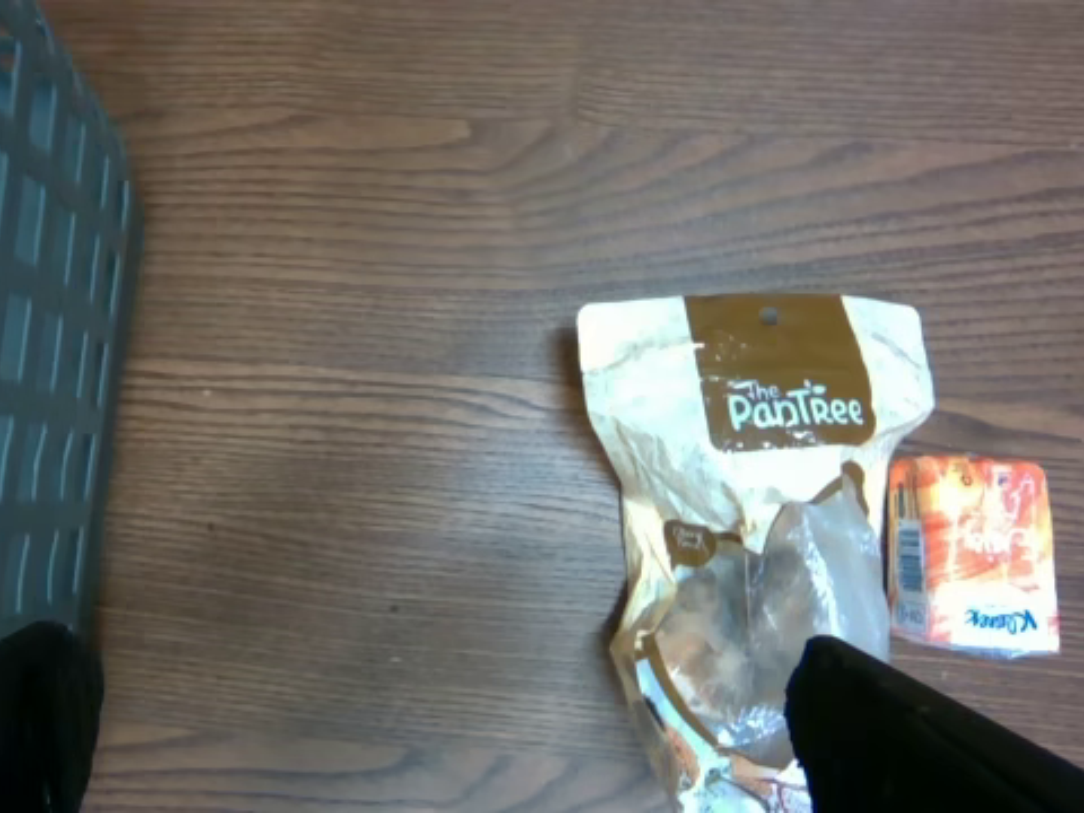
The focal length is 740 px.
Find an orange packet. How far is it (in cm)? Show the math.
Location: (967, 534)
Edges: (973, 459), (973, 649)
Apparent size = 649 - 459 = 190 px
Real size ≈ 7.5 cm
Distance = focal length * real size / apparent size = 740 * 7.5 / 190 = 29.2 cm
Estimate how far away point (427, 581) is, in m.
0.32
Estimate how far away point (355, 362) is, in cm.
33.4
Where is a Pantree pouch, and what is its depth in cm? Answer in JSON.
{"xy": [757, 394], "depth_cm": 28.1}
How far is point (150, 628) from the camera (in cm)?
32.2
